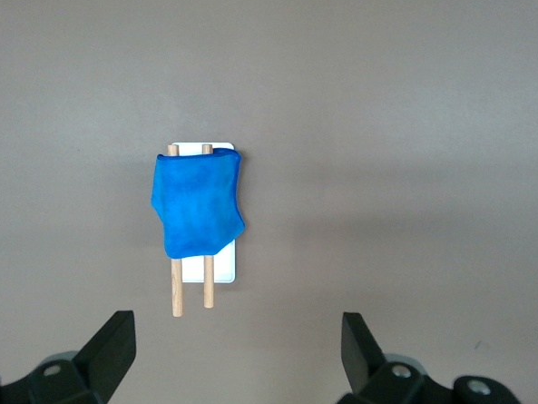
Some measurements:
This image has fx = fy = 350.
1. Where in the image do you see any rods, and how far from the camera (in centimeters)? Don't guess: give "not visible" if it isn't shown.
177,292, 49.4 centimeters
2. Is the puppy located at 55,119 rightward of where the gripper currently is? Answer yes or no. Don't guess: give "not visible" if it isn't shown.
not visible
